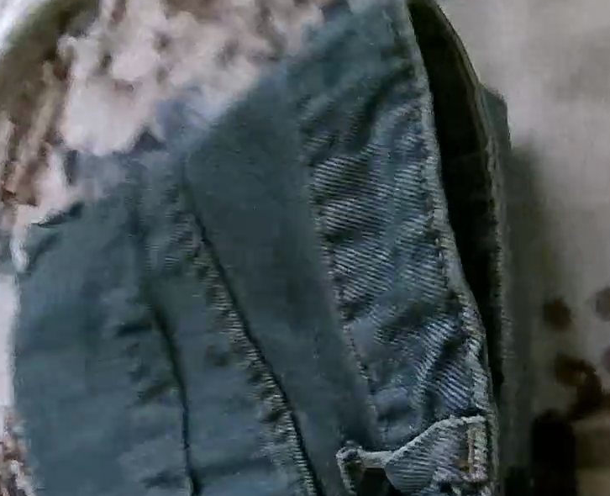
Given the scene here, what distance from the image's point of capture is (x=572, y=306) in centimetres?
15.7

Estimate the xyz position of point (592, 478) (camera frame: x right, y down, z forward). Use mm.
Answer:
(95, 76, 140)

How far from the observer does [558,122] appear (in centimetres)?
17.5

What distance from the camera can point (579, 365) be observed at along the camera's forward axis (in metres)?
0.152

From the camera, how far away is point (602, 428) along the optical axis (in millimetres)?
142

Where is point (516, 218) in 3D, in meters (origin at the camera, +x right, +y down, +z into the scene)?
(0.075, -0.012, 0.176)

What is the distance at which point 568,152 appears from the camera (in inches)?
6.69

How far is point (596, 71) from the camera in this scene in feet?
0.558

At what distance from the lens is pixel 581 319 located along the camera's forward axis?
15.5 cm

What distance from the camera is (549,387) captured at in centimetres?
15.7

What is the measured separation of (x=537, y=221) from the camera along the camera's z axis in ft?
0.561
